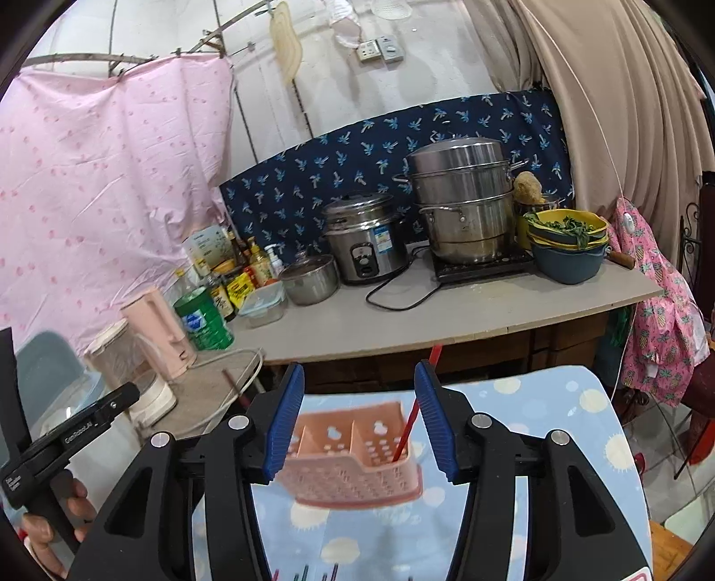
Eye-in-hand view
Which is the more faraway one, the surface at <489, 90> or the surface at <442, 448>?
surface at <489, 90>
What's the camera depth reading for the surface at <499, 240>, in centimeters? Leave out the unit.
64.7
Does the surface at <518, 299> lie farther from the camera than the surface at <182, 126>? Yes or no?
no
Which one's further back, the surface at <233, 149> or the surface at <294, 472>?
surface at <233, 149>
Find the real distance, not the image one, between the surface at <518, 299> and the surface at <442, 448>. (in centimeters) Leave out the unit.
60.1
